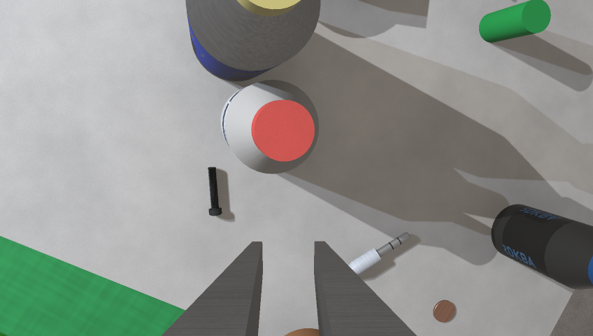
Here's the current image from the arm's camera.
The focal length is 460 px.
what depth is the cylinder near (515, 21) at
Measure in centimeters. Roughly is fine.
Approx. 32 cm
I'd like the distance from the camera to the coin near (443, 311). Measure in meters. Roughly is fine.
Approx. 0.39 m
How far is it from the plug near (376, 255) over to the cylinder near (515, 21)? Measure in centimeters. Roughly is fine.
Approx. 20 cm
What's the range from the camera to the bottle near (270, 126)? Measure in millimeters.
Approx. 223 mm
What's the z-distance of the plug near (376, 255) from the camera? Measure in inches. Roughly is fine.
Approx. 14 in
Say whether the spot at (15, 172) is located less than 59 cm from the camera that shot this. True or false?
True
